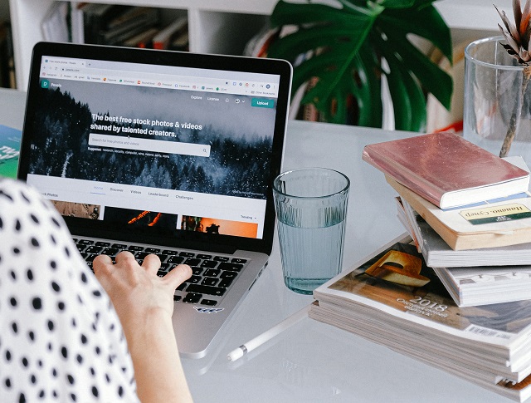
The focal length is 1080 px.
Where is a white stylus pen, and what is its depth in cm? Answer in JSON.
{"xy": [268, 334], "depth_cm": 112.3}
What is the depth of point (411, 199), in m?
1.139
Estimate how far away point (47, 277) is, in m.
0.753
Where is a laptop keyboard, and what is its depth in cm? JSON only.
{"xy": [200, 262], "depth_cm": 124.1}
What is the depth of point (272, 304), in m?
1.194
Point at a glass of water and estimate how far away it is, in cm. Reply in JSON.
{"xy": [311, 224], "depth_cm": 118.7}
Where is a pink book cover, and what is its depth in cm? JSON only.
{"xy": [441, 165], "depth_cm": 115.6}
